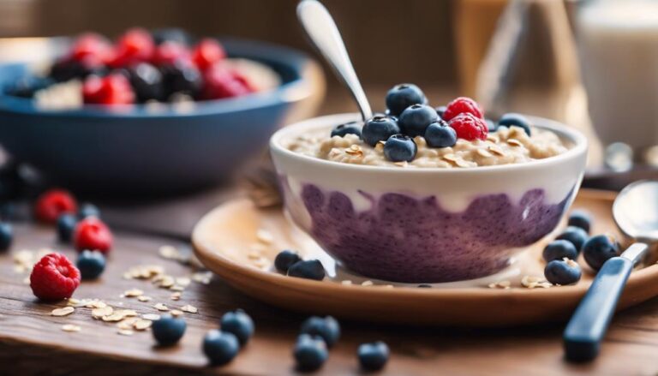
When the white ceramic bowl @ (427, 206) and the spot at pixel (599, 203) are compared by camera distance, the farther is the spot at pixel (599, 203).
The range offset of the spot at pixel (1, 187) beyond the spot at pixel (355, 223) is 19 cm.
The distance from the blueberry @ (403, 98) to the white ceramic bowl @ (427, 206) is 6 cm.
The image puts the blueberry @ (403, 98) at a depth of 55 cm.
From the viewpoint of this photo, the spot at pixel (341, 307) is 50 cm away.
